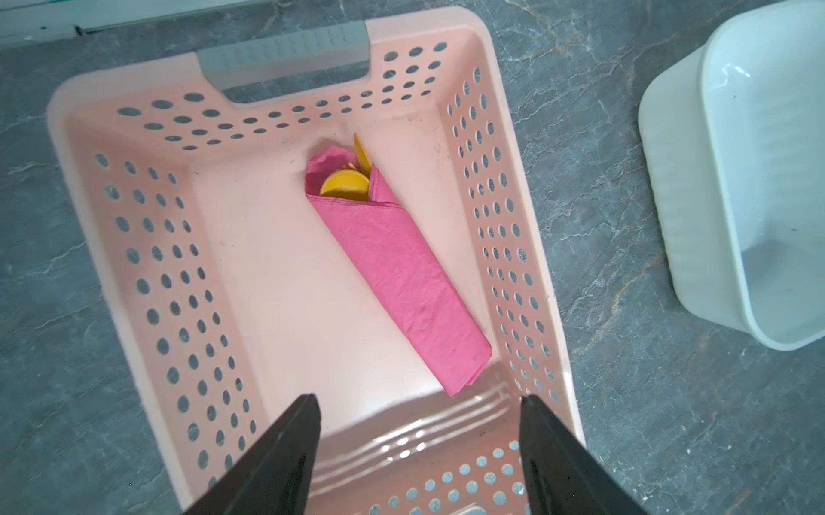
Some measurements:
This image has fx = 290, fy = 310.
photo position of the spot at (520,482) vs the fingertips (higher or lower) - Lower.
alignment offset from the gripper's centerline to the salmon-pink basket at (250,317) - Left by 12 cm; down by 5 cm.
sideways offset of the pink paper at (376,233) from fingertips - Left by 3 cm.
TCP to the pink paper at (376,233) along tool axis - 13 cm.
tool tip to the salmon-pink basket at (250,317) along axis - 11 cm.
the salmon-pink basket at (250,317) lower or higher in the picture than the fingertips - Higher.
